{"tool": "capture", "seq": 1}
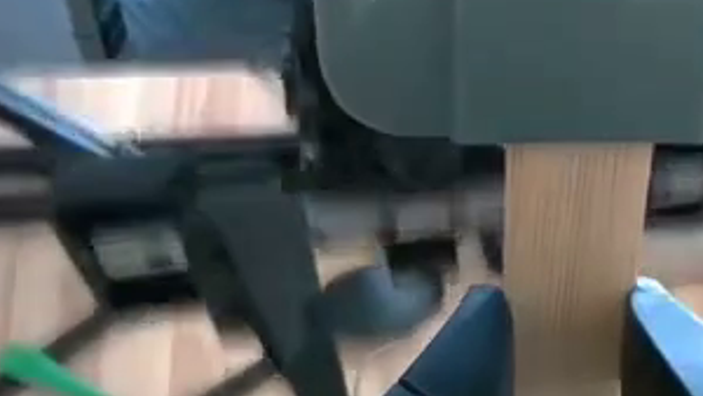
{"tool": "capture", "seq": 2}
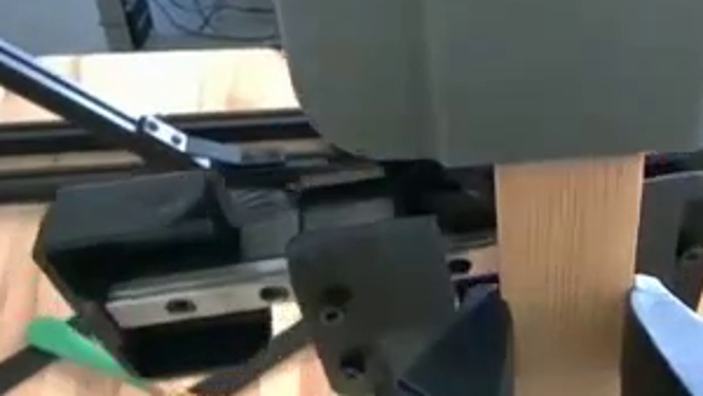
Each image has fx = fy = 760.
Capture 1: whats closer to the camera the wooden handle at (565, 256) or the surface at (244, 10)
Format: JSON {"result": "wooden handle at (565, 256)"}
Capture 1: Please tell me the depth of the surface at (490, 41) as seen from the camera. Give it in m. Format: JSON {"result_m": 0.08}
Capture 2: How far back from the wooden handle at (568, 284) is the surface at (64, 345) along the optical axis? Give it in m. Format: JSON {"result_m": 0.45}
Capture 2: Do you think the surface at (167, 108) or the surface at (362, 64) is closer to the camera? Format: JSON {"result": "surface at (362, 64)"}
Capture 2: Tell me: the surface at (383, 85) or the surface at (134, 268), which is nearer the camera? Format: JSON {"result": "surface at (383, 85)"}
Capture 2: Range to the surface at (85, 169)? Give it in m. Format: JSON {"result_m": 0.64}
